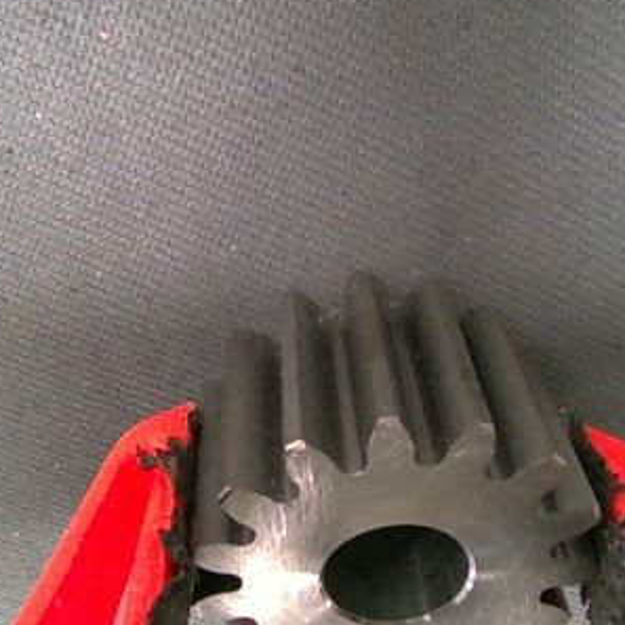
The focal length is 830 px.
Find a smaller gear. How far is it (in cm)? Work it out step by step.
Location: (384, 522)
Endpoints: (201, 468), (599, 509)
Size in the image = √((599 - 201)² + (509 - 468)²) = 400 px
Real size ≈ 4.0 cm
Distance = focal length × real size / size in the image = 830 × 4.0 / 400 = 8.3 cm
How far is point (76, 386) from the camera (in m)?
0.100
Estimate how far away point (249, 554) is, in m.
0.076
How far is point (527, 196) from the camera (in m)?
0.090
